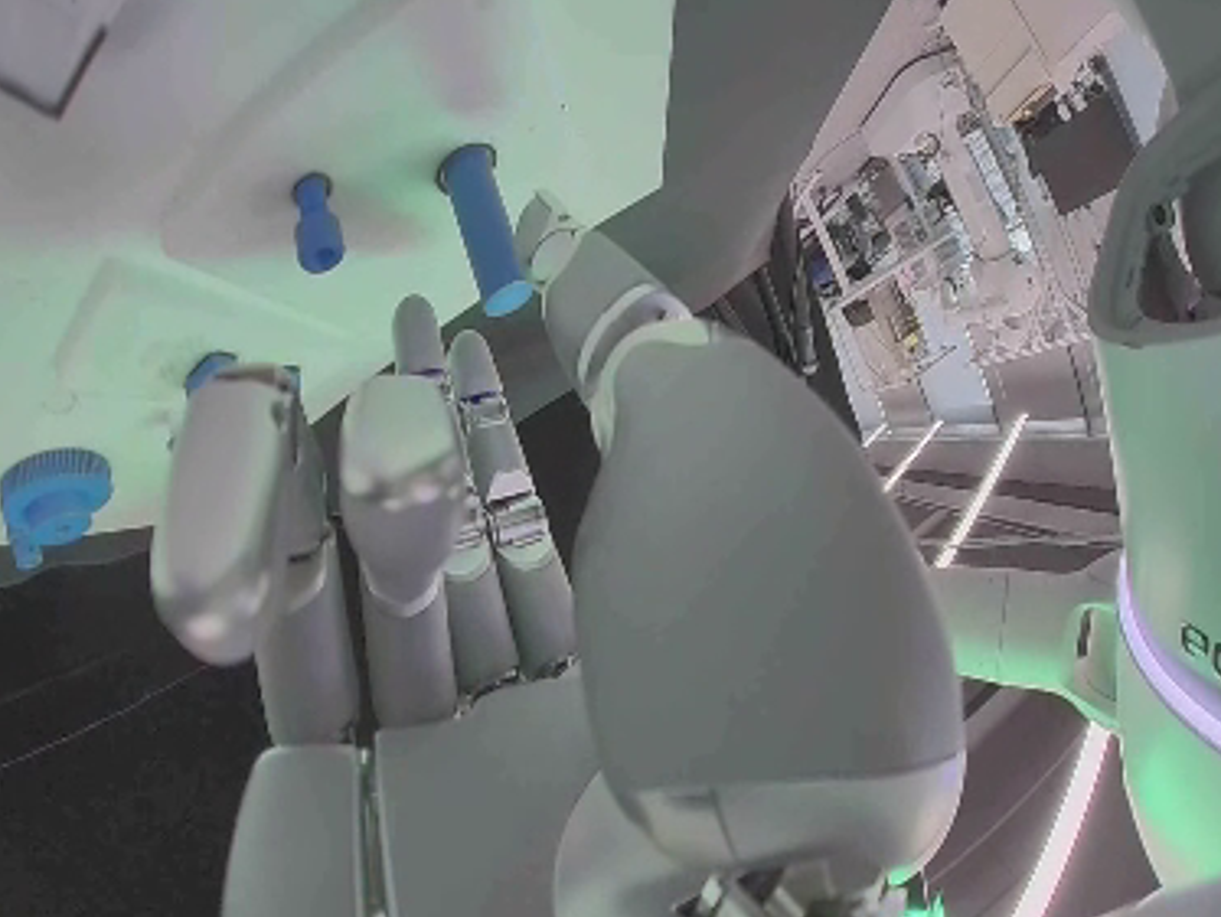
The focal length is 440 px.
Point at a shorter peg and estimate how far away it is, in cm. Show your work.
Pixel: (318, 220)
Opposite edges: (308, 175), (324, 272)
Apparent span = √((324 - 308)² + (272 - 175)²) = 98 px
Physical span ≈ 2.4 cm
Depth = focal length × physical span / apparent span = 440 × 2.4 / 98 = 10.8 cm
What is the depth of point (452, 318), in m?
0.24
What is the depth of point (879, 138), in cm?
205.4
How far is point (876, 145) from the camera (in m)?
2.09
